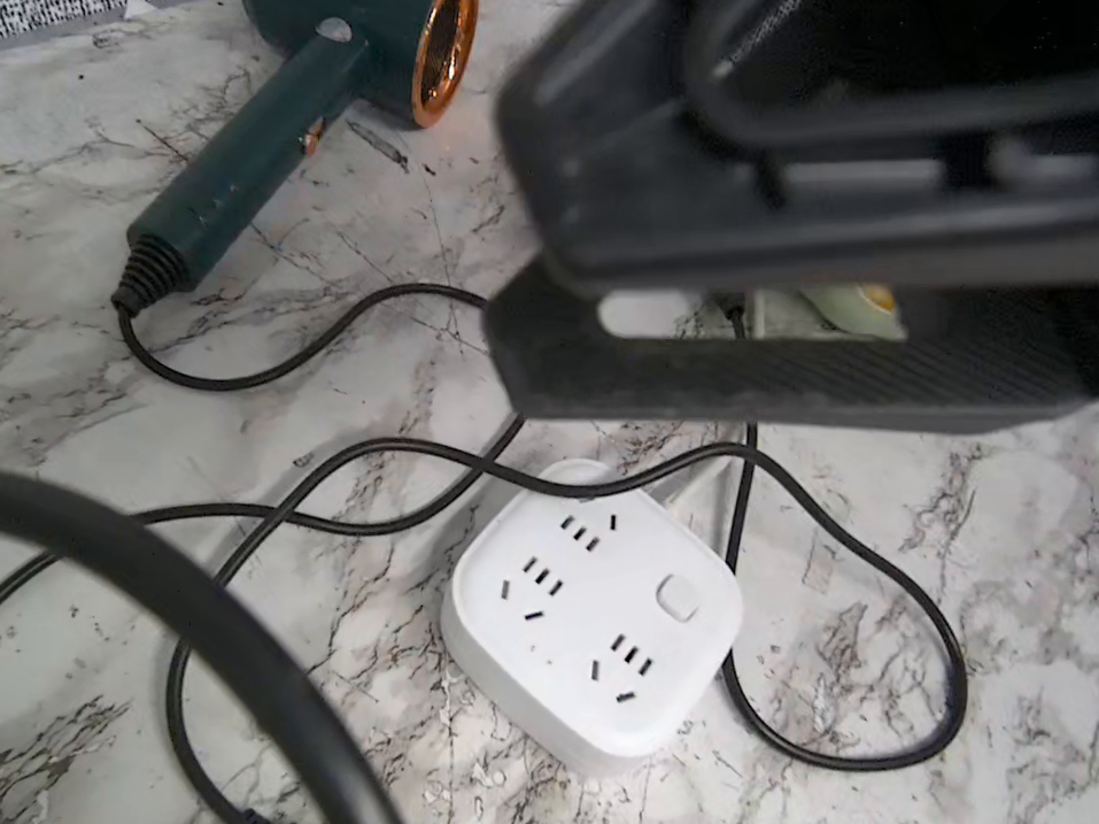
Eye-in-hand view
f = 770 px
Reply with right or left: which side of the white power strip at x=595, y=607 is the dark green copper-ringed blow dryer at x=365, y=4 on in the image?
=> left
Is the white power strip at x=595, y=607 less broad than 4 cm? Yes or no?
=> no
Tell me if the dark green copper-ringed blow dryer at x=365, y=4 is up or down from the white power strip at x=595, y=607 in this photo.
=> up
